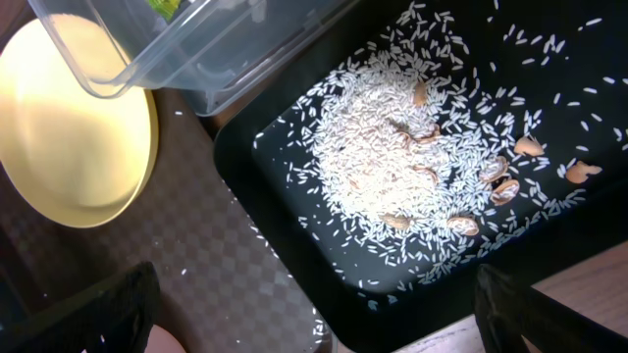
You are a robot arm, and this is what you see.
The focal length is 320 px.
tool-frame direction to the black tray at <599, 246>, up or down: down
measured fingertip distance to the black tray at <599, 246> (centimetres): 16.7
